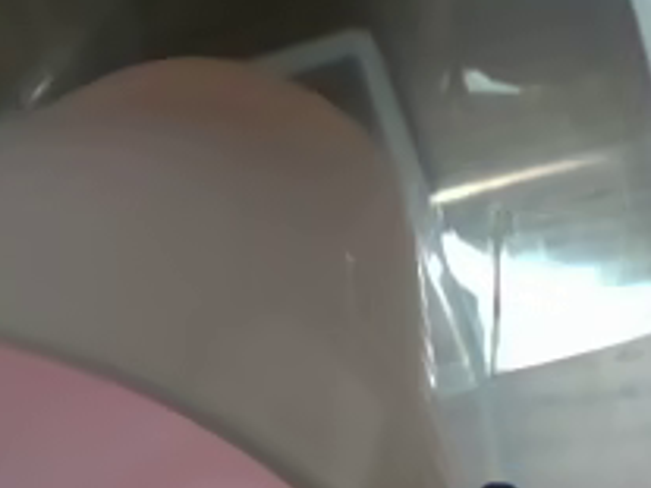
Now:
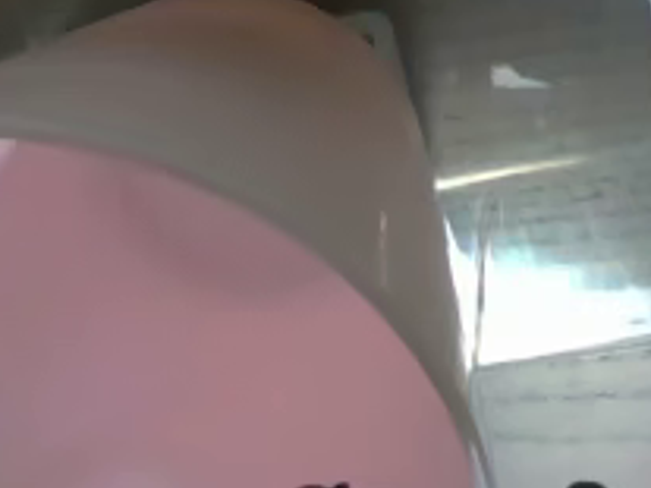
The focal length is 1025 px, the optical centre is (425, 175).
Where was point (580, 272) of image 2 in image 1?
[596, 268]
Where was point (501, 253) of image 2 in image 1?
[517, 256]
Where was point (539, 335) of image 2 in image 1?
[558, 338]
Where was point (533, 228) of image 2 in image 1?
[543, 230]
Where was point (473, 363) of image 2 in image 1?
[489, 375]
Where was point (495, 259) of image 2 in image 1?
[511, 263]
